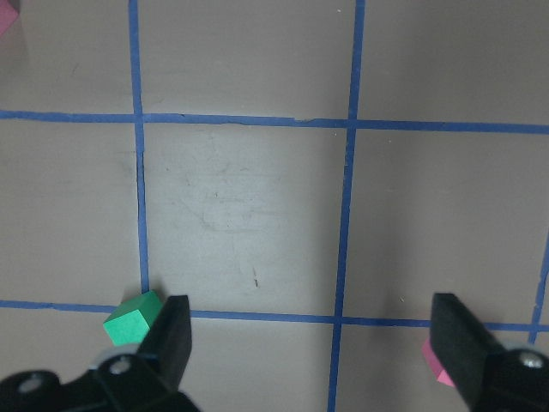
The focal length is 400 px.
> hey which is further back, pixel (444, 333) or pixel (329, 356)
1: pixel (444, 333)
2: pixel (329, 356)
2
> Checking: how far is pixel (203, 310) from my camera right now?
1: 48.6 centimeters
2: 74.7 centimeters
1
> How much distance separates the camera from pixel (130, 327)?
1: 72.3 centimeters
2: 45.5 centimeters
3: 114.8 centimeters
2
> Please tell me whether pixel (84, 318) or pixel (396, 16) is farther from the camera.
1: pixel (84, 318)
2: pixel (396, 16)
1
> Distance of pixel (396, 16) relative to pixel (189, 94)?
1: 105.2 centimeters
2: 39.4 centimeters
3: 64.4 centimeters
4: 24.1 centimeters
4
